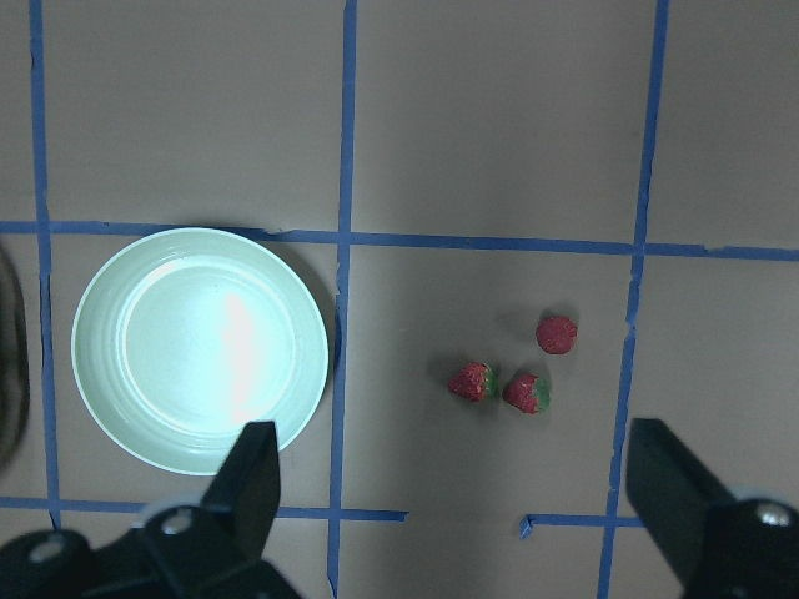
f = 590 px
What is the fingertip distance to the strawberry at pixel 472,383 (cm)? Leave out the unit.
29.7
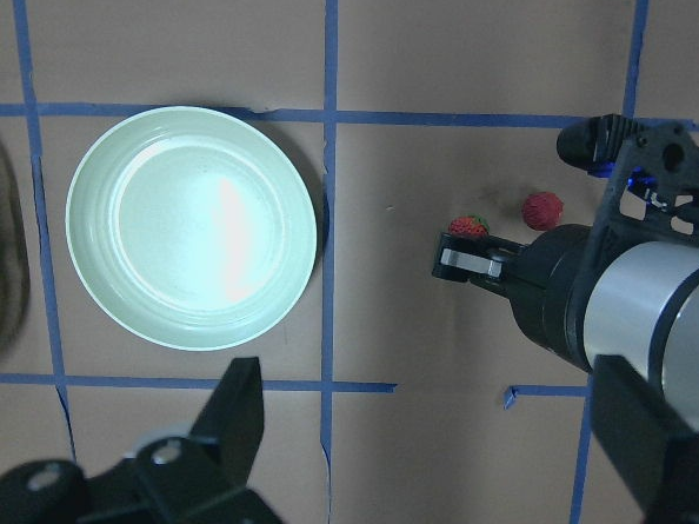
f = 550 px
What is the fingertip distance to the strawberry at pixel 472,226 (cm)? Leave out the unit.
28.1
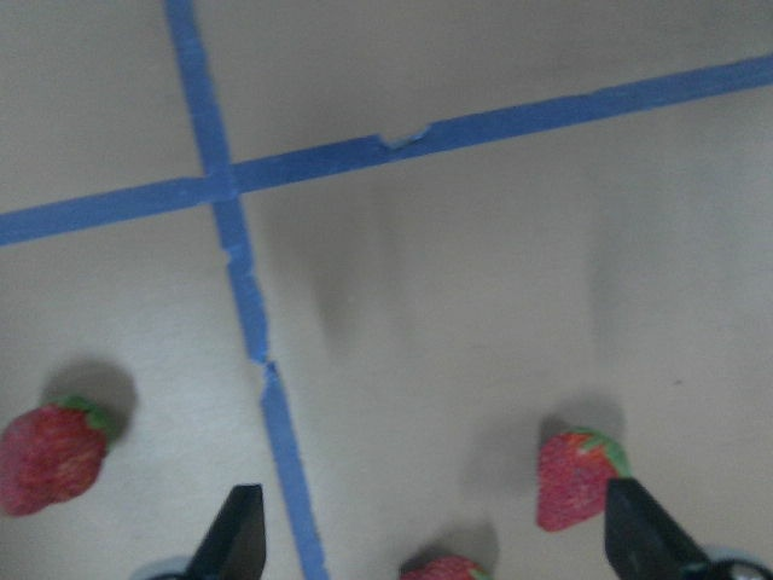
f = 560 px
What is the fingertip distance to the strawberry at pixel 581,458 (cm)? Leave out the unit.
6.4
